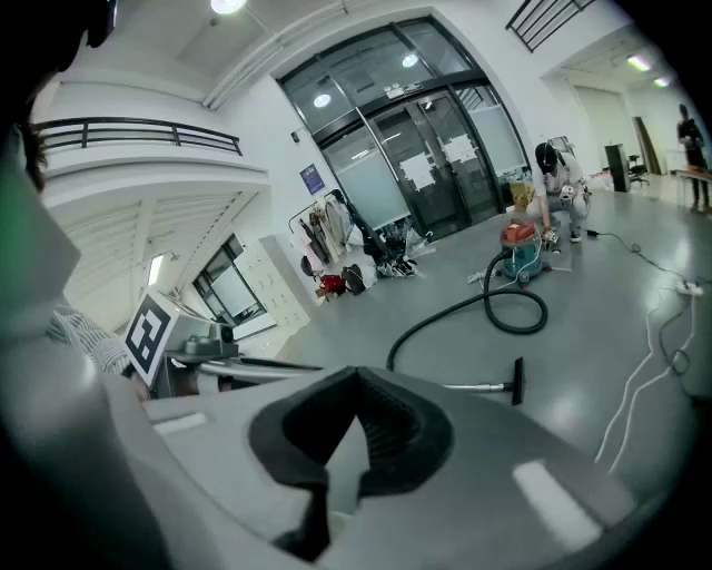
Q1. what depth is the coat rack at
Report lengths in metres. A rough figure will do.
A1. Looks like 2.5m.

